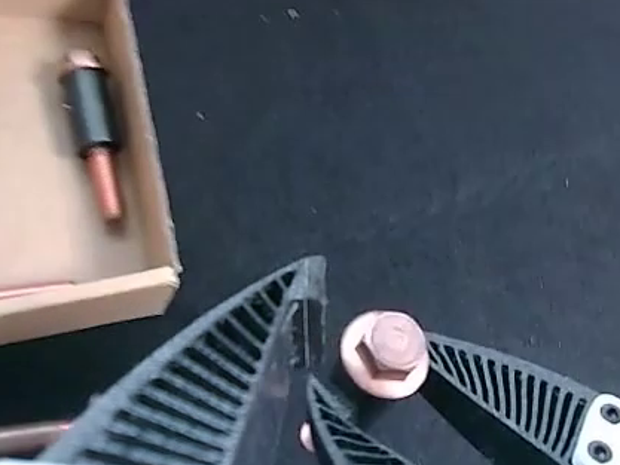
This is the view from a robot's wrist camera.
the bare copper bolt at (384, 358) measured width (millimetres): 20
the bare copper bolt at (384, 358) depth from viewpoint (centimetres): 15.1
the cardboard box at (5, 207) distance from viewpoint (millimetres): 265
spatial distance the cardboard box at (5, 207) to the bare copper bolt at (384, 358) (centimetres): 19.1
